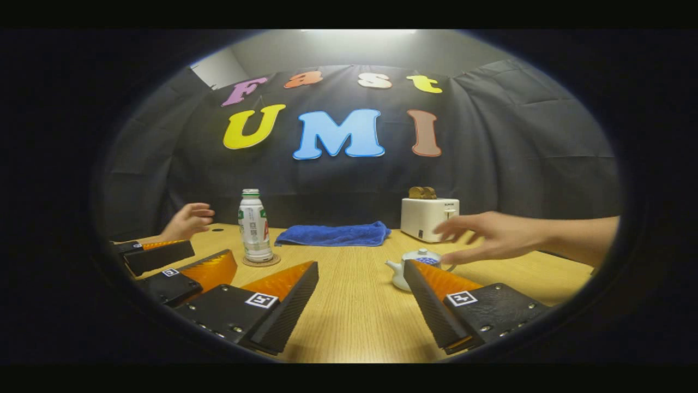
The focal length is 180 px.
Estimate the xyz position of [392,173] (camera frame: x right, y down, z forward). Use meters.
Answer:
(0.178, -0.131, 0.702)

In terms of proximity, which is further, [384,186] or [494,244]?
[384,186]

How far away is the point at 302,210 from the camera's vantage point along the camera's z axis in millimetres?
708

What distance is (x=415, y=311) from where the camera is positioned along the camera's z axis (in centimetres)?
18.1

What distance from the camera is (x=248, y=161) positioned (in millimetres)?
678

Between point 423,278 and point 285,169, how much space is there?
0.699m

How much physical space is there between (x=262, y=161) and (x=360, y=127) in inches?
18.05

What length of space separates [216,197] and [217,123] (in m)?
0.485

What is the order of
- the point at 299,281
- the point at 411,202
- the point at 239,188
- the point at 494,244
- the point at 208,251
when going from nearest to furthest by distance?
the point at 299,281 → the point at 494,244 → the point at 208,251 → the point at 411,202 → the point at 239,188

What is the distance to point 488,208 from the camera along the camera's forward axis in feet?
2.006

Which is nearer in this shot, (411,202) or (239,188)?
(411,202)

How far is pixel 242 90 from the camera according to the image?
738 millimetres

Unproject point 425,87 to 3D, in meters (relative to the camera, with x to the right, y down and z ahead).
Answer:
(0.468, -0.799, 0.787)

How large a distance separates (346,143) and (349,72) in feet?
2.173

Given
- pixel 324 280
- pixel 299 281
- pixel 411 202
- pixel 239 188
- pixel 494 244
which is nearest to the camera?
pixel 299 281

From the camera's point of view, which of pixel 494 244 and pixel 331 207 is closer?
pixel 494 244

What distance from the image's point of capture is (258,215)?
0.325 metres

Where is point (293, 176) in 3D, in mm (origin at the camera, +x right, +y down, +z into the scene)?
(-236, -115, 690)

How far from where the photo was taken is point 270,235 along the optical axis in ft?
1.947

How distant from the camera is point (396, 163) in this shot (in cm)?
70.0

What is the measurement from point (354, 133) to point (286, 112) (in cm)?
36.9

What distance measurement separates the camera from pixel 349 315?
185 millimetres

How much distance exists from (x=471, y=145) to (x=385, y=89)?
56.4 centimetres
